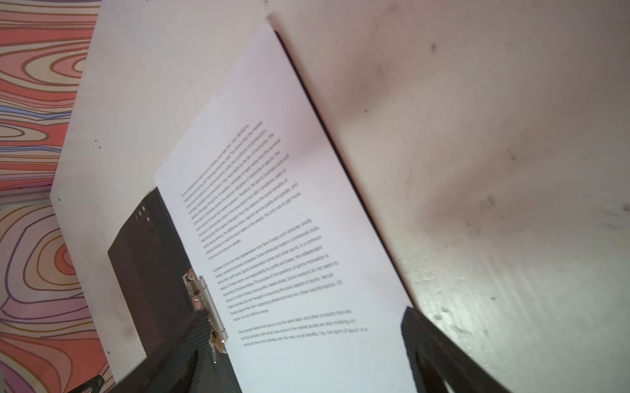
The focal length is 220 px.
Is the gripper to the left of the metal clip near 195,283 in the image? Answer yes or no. No
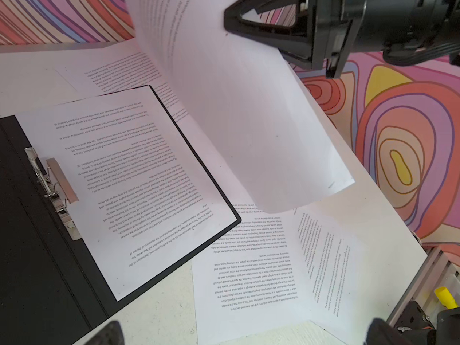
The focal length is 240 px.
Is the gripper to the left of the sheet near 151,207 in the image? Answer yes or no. No
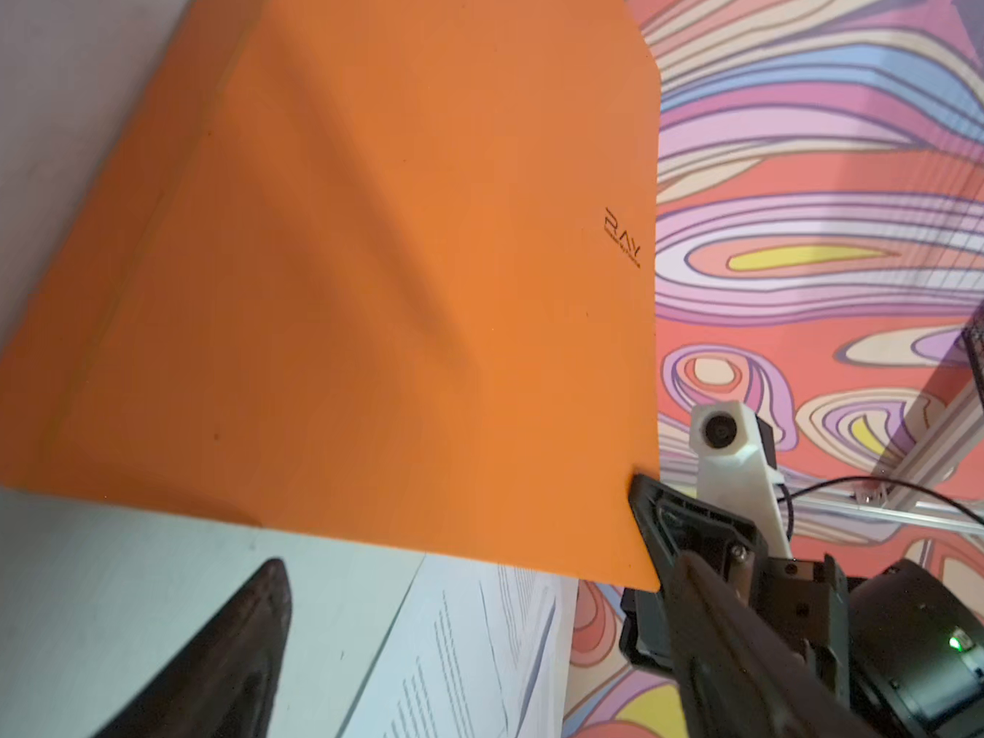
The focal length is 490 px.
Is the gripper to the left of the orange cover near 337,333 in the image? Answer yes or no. No
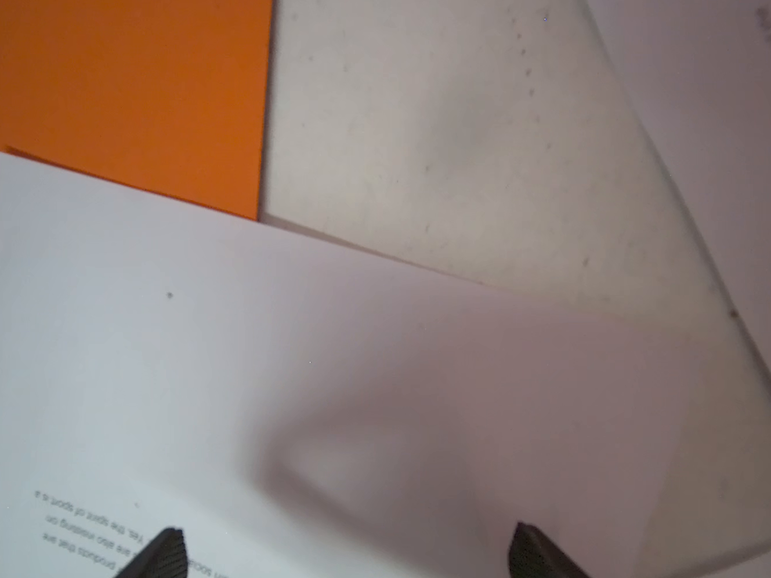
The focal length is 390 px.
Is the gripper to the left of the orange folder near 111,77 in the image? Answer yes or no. No
